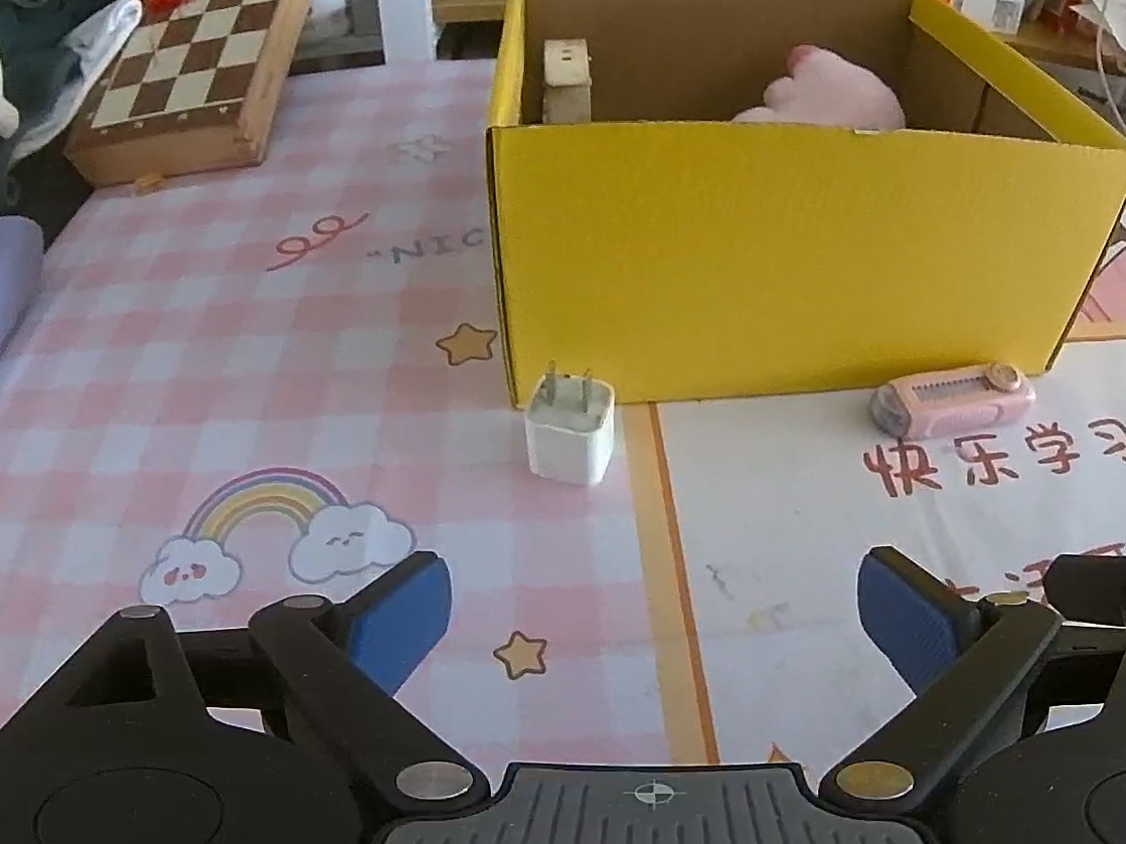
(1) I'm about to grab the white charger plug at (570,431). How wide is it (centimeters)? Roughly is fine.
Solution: Somewhere near 3 cm.
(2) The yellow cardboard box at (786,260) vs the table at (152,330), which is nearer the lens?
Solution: The yellow cardboard box.
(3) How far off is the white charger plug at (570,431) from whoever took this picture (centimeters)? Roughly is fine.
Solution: Its depth is about 24 cm.
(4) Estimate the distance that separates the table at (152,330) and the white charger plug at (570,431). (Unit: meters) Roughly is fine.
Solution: I get 0.23 m.
